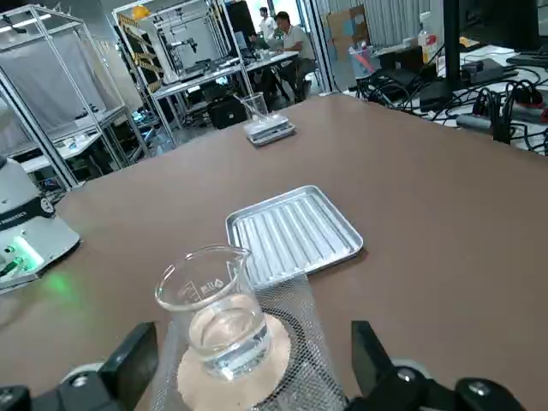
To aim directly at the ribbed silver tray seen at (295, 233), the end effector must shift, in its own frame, down.
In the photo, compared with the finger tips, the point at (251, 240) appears higher.
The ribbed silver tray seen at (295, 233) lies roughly 0.412 metres from the fingertips.
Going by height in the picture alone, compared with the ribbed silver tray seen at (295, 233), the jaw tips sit lower.
